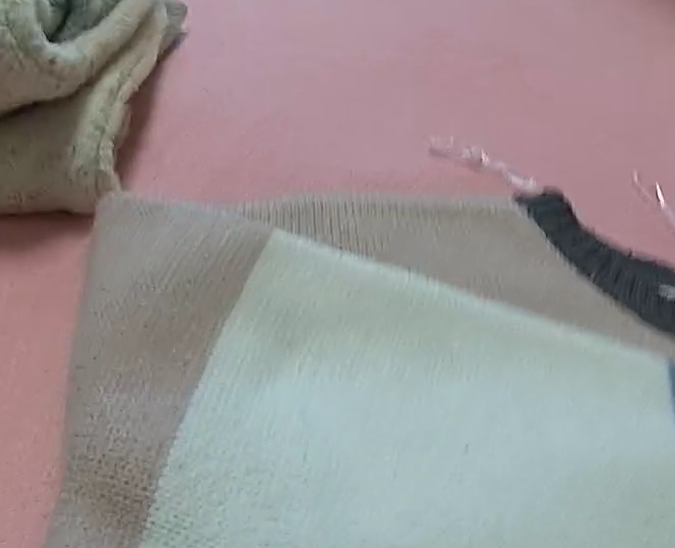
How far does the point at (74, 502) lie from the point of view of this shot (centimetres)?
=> Maybe 12.1 cm.
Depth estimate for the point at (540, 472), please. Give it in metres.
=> 0.150 m, roughly.
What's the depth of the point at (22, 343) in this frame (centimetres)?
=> 17.0 cm or so.
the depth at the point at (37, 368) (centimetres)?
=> It's 16.3 cm away.
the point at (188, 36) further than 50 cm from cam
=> No
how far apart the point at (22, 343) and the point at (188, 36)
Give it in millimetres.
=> Just about 260 mm.
